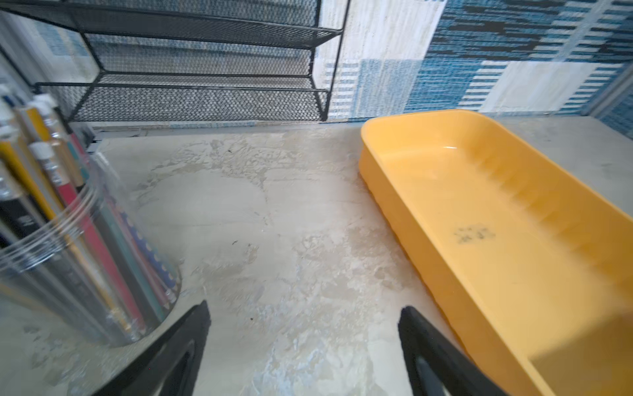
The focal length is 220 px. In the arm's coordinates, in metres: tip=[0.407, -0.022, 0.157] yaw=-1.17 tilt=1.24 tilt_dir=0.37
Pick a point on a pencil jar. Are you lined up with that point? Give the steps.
Pencil jar: pixel (69, 240)
Spot straight below the gripper: (297, 369)
Gap right in the picture ~ -0.128 m
Gap up in the picture ~ 0.036 m
Picture right, in the arm's axes = (cos(yaw), sin(yaw)) = (cos(-1.17), sin(-1.17)) = (0.390, -0.921)
Picture up, in the arm's axes = (-sin(yaw), cos(yaw)) = (0.921, 0.390)
Move = gap right * picture right + gap up * picture up = -0.128 * (0.390, -0.921) + 0.036 * (0.921, 0.390) = (-0.017, 0.132) m
New position = tip + move = (0.407, -0.022) + (-0.017, 0.132) = (0.390, 0.110) m
Distance to move = sqrt((-0.017)**2 + 0.132**2) = 0.133 m
Lined up (within 0.02 m)? 0.133 >= 0.02, so no
